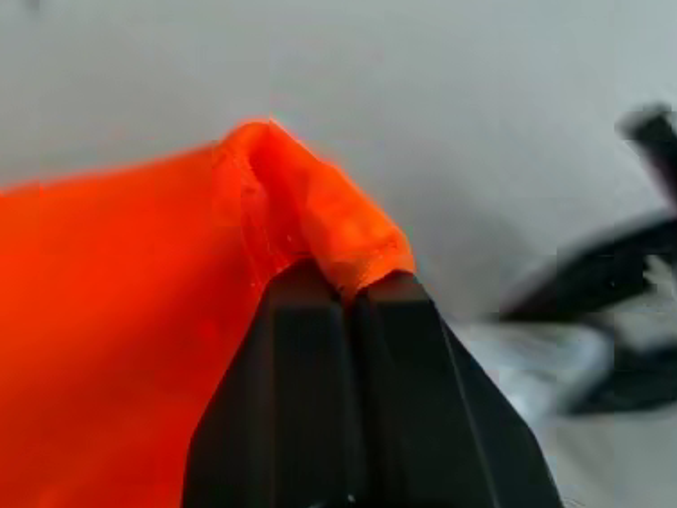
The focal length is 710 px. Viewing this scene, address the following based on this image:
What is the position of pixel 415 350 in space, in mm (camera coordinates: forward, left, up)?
(71, -7, -9)

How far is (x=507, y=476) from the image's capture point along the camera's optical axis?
0.207 ft

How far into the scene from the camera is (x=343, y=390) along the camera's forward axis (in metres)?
0.066

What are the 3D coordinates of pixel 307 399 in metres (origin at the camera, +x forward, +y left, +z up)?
(0.065, 0.003, -0.013)

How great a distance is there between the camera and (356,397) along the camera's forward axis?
0.223 feet

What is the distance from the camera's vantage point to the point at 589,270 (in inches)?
8.75

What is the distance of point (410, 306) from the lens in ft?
0.251

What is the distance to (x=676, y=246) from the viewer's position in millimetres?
220

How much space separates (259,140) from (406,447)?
0.054m

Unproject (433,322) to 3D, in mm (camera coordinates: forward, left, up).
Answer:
(75, -10, -7)

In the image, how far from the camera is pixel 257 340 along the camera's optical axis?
0.236 feet

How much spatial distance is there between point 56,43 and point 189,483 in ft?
0.700

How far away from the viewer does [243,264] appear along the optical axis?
104mm

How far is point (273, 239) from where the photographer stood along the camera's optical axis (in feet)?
0.327

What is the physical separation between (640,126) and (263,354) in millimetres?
193
